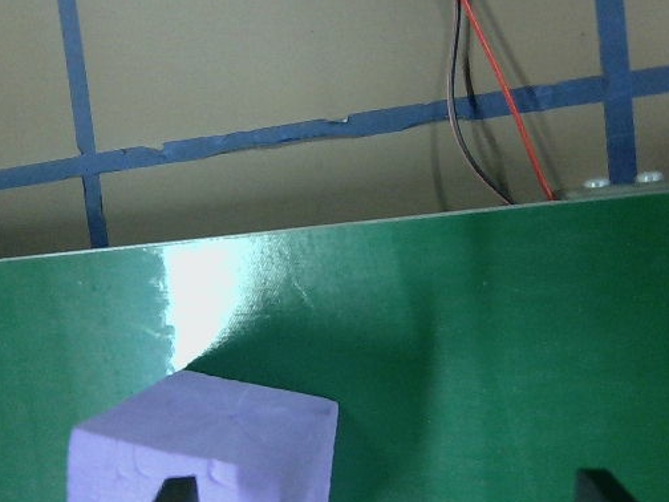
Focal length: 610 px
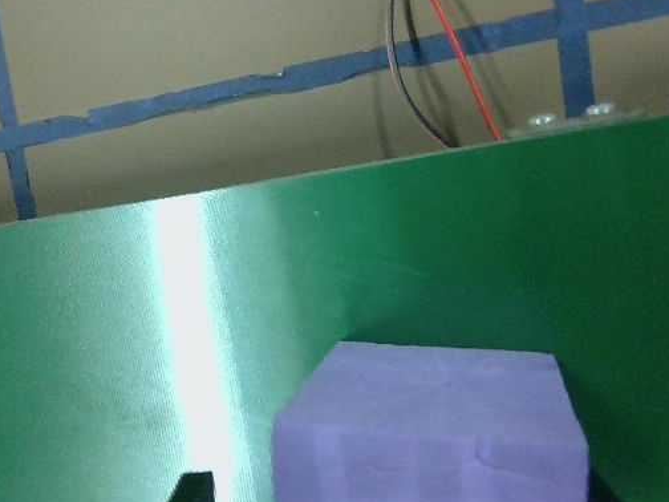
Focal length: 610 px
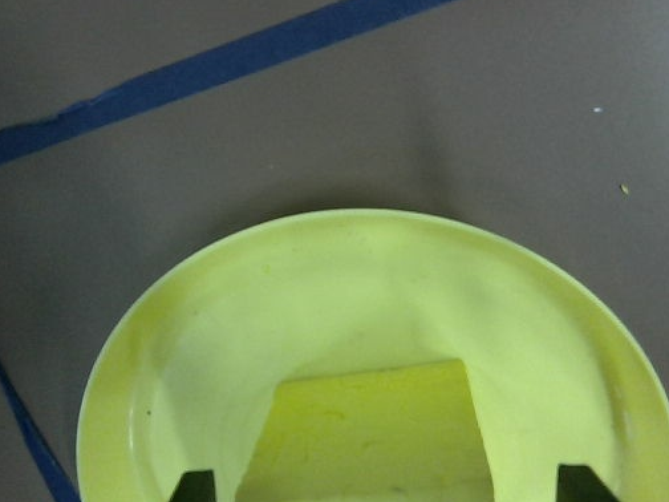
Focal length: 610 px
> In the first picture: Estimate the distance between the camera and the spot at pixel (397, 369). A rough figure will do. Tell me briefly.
Roughly 19 cm.
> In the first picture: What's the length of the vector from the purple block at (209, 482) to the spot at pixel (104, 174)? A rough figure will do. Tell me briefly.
Best guess: 19 cm.
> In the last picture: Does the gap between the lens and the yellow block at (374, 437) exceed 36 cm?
No.
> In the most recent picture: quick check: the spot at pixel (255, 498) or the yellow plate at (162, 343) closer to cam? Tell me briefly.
Closer: the spot at pixel (255, 498)
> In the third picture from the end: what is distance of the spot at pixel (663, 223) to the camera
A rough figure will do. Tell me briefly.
Close to 17 cm.
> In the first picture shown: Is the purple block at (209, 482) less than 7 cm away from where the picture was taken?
No.
